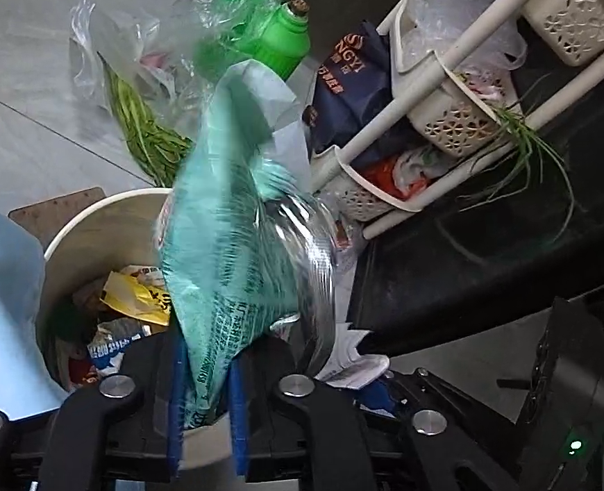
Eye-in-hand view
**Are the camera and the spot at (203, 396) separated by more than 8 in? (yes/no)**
no

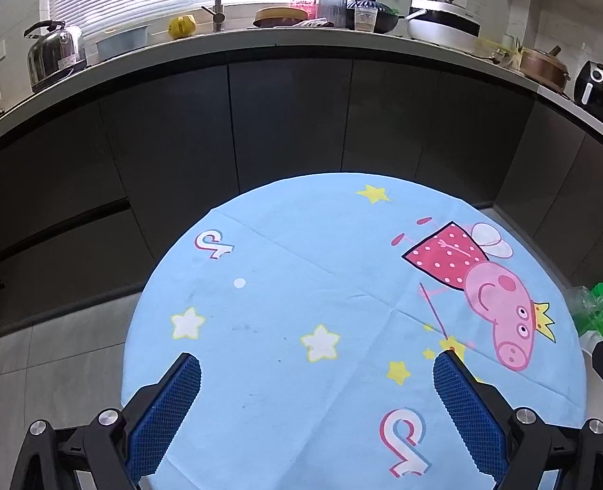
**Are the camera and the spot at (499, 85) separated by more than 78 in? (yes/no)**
no

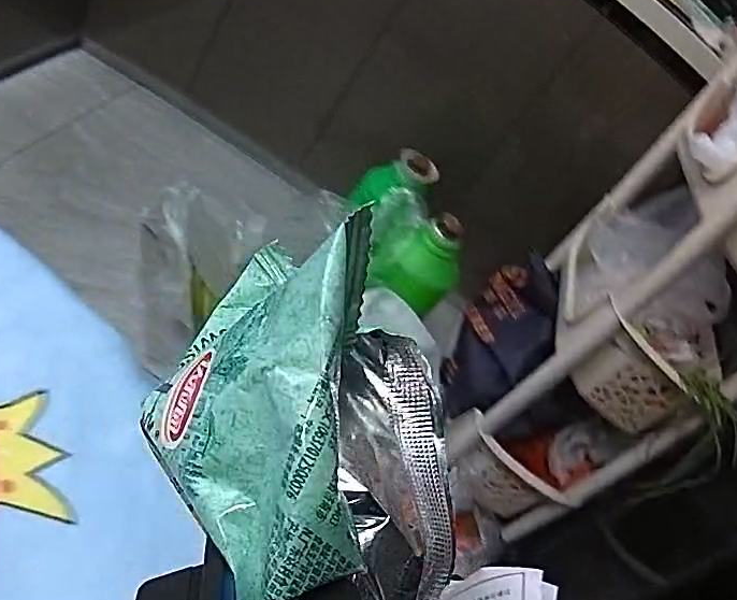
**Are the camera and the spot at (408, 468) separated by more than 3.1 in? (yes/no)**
yes

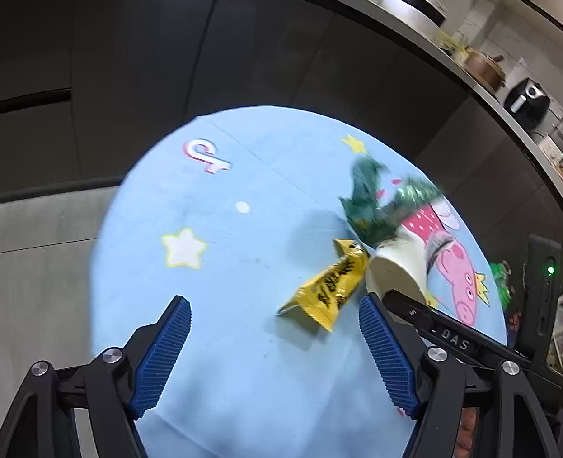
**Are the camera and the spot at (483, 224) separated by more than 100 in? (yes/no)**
no

